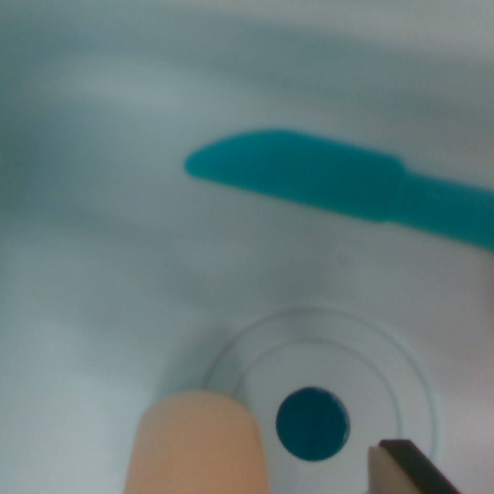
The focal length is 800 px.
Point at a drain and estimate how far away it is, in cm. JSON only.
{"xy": [312, 421], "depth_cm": 20.4}
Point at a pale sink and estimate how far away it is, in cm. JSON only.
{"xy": [8, 297], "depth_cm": 20.6}
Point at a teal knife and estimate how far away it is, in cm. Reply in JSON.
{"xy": [310, 178], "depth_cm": 20.3}
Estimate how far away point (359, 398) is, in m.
0.203
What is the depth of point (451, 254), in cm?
20.2
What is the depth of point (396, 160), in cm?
20.2
